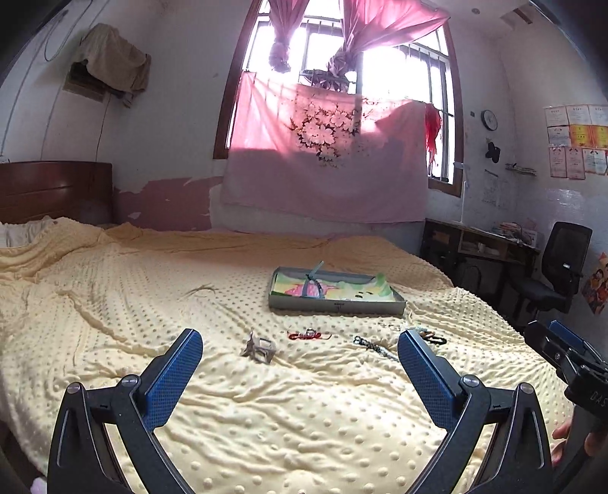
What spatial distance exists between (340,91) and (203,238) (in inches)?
52.19

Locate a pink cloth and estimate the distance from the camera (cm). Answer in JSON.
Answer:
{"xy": [323, 171], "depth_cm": 136.1}

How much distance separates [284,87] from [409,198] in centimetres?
112.0

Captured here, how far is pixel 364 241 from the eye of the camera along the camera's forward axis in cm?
127.3

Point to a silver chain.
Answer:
(374, 348)

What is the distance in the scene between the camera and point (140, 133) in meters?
1.210

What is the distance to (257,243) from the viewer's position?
1.323m

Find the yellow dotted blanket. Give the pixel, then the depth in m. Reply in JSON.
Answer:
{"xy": [304, 410], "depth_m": 0.242}

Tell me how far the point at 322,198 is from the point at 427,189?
2.404ft

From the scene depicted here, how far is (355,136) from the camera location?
4.300 ft

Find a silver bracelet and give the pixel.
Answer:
[259,348]

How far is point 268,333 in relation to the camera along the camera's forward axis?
44.0cm

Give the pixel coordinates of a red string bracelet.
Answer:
(309,334)

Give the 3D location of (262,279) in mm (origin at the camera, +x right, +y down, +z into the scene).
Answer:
(-114, 45, 696)

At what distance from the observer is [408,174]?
1.352 metres

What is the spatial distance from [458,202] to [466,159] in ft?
1.200

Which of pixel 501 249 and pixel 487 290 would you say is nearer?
pixel 501 249

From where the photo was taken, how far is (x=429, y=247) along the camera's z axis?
55.20 inches

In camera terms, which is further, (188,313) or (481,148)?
(481,148)

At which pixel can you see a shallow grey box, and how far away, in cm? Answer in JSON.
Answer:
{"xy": [336, 303], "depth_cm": 53.5}

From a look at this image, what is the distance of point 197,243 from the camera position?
1223 millimetres

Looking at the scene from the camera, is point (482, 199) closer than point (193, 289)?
No

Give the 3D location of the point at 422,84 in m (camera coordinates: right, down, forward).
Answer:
(0.984, -1.457, 1.264)
